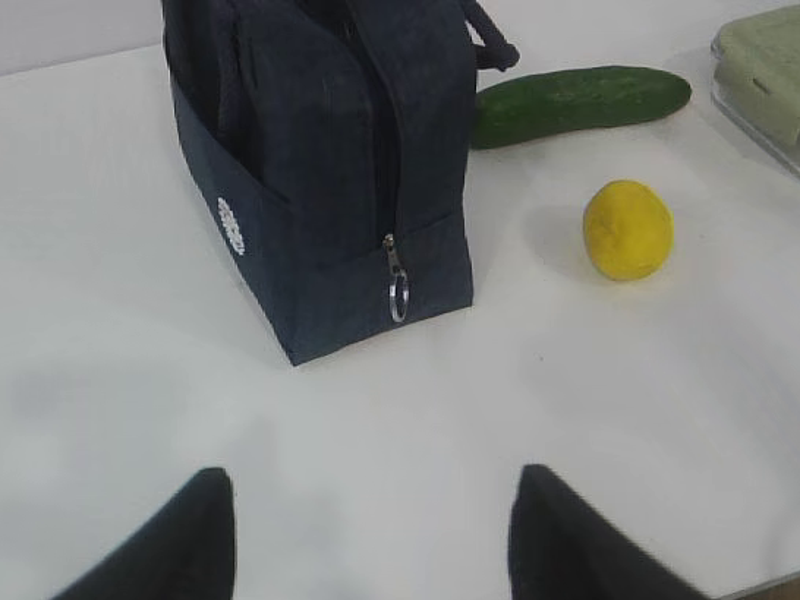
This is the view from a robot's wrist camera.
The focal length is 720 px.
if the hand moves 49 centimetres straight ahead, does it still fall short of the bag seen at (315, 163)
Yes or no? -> no
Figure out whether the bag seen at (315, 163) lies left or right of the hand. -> From what I can see, left.
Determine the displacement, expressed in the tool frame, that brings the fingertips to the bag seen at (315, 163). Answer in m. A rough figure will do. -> It's 0.02 metres to the left, 0.03 metres up and 0.21 metres forward in the gripper's frame.
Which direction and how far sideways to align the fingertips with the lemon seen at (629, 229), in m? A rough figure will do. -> Best guess: 0.16 metres to the right.
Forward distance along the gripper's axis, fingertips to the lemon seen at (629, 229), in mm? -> The lemon seen at (629, 229) is 318 millimetres ahead.
